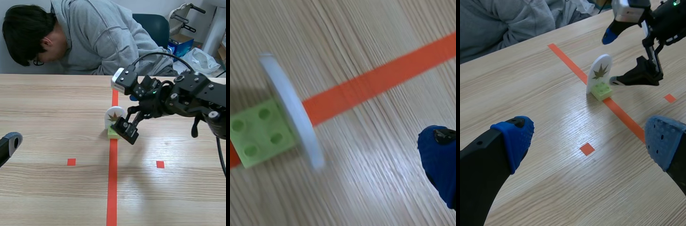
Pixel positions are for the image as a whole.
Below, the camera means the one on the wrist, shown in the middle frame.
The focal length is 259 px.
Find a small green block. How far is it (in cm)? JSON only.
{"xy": [259, 134], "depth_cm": 15.1}
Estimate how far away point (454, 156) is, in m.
0.09
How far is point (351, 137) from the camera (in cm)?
18.8
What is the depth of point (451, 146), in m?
0.09
